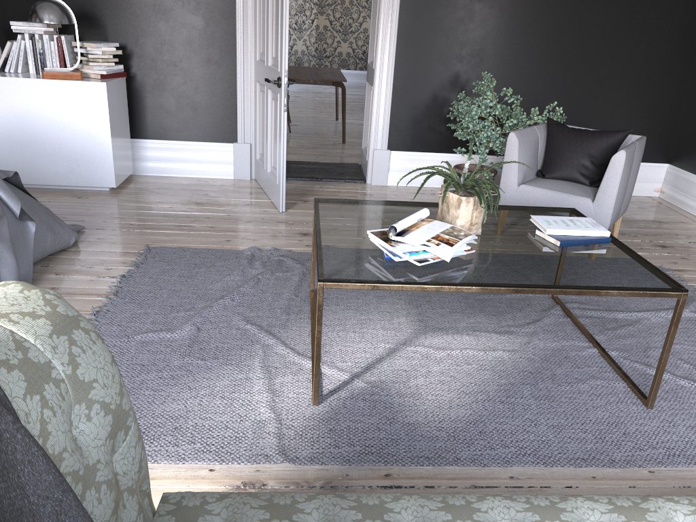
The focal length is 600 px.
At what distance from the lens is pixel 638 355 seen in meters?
3.00

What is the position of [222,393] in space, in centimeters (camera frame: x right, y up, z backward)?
(-52, -50, -249)

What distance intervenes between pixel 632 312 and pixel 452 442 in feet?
5.58

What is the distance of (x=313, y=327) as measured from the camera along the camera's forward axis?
3001 mm

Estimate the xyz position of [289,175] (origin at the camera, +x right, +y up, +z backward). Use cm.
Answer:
(-56, 95, -585)

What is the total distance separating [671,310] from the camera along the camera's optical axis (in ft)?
11.3

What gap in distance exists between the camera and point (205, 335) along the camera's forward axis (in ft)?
9.58

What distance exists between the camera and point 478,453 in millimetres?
2237

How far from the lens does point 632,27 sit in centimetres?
540

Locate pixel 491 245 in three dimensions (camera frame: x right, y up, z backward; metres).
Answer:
(0.64, 0.13, -2.69)

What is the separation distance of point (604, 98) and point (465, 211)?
3.73 metres

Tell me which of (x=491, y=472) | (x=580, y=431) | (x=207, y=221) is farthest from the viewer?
(x=207, y=221)

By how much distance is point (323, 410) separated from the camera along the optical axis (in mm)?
2422

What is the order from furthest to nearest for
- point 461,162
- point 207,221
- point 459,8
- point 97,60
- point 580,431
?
point 461,162, point 459,8, point 97,60, point 207,221, point 580,431

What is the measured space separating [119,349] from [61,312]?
1.71 m

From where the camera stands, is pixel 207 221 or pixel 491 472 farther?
pixel 207 221

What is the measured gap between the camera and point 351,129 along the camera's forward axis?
854cm

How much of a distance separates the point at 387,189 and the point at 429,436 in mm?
3635

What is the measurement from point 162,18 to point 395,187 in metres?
2.52

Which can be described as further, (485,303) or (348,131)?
(348,131)

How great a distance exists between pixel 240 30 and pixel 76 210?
2059mm

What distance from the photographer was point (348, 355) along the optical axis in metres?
2.83

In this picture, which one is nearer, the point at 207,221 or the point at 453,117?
the point at 207,221
